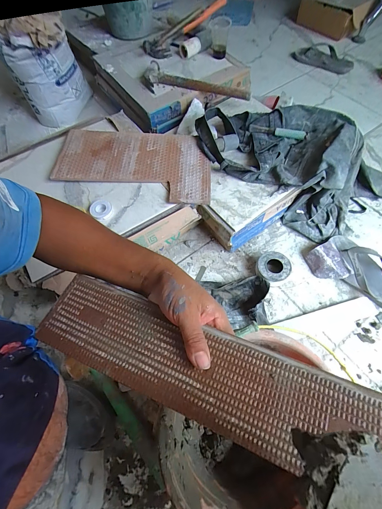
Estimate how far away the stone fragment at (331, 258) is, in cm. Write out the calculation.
Edges: (302, 255), (353, 273)
Actual size ≈ 14.1 cm
Apparent size = √((353 − 302)² + (273 − 255)²) = 54 px
Focal length ≈ 250 px
Depth = focal length × actual size ÷ apparent size = 250 × 14.1 ÷ 54 = 65.3 cm
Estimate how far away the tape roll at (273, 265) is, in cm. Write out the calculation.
Edges: (255, 267), (291, 267)
Actual size ≈ 9.4 cm
Apparent size = 291 − 255 = 36 px
Depth = focal length × actual size ÷ apparent size = 250 × 9.4 ÷ 36 = 65.3 cm
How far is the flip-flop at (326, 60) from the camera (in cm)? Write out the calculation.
Edges: (292, 52), (351, 69)
Actual size ≈ 27.5 cm
Apparent size = √((351 − 292)² + (69 − 52)²) = 61 px
Depth = focal length × actual size ÷ apparent size = 250 × 27.5 ÷ 61 = 112.7 cm
